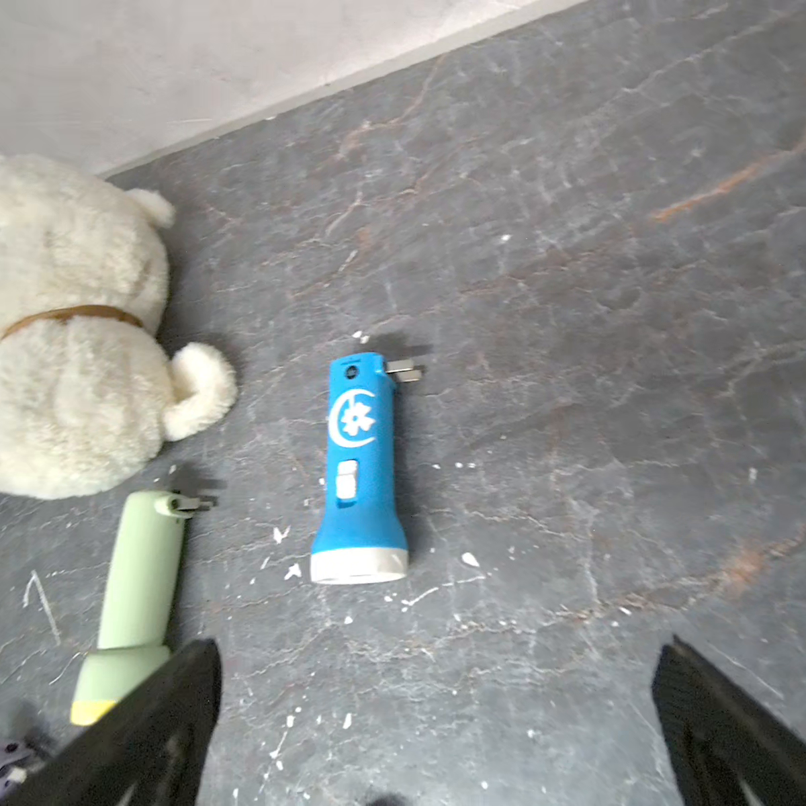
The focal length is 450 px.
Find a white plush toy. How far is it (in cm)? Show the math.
Position in the image: (48, 283)
Edges: (33, 156), (97, 491)
Size in pixels = √((97 - 33)² + (491 - 156)²) = 341 px
Real size ≈ 22.8 cm
Depth = focal length · real size / size in pixels = 450 · 22.8 / 341 = 30.1 cm
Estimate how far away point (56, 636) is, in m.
0.329
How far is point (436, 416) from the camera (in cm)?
26.0
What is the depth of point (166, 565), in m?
0.282
